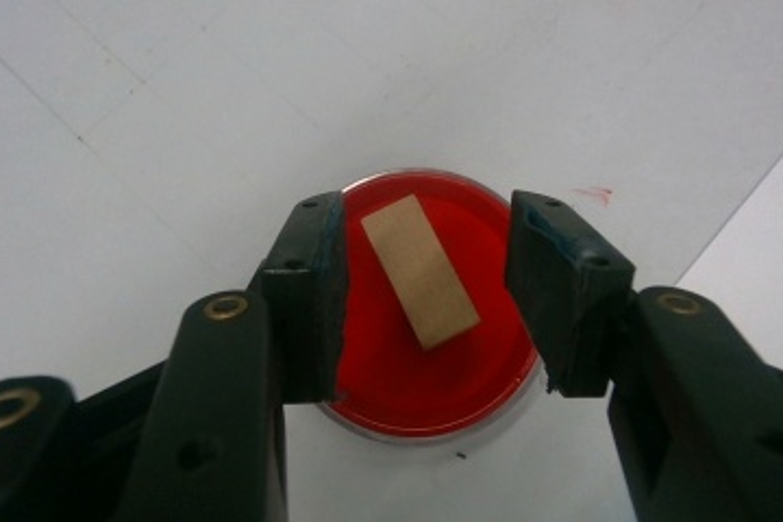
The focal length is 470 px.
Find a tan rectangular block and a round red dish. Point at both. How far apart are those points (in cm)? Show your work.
Tan rectangular block: at (420, 270), depth ≈ 11.2 cm
Round red dish: at (431, 377), depth ≈ 13.0 cm
Difference across the image ≈ 3.0 cm
Depth difference = 13.0 - 11.2 = 1.8 cm
Distance = sqrt(difference across the image^2 + depth difference^2) = sqrt(3.0^2 + 1.8^2) = 3.5 cm
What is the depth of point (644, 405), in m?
0.071
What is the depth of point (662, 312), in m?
0.072
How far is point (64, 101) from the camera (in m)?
0.172
